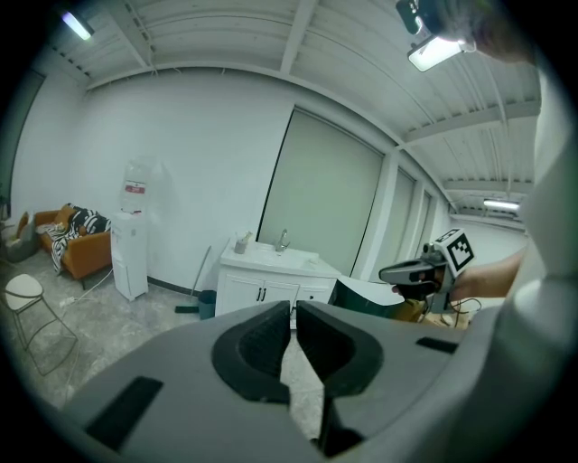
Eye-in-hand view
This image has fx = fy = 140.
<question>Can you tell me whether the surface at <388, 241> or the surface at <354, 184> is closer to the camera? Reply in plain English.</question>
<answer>Pretty sure it's the surface at <354, 184>.</answer>
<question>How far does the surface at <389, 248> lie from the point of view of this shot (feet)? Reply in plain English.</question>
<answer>Close to 7.2 feet.</answer>
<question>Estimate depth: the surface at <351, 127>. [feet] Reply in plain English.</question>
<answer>Its depth is about 5.0 feet.</answer>
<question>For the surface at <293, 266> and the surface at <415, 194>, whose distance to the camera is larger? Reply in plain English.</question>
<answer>The more distant is the surface at <415, 194>.</answer>
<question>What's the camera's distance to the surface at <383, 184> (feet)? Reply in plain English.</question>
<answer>The surface at <383, 184> sits about 6.0 feet away.</answer>
